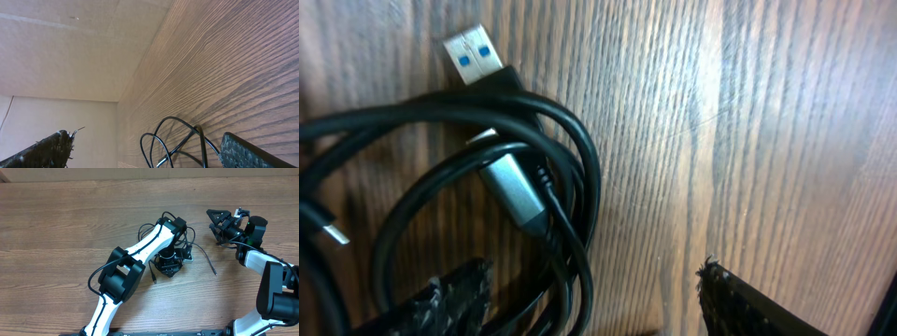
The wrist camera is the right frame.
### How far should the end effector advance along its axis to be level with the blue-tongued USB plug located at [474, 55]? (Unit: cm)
Around 1.8 centimetres to go.

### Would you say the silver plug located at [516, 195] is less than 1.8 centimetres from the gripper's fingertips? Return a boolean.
False

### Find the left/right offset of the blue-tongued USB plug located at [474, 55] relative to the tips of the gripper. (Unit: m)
About 0.034 metres left, I think.

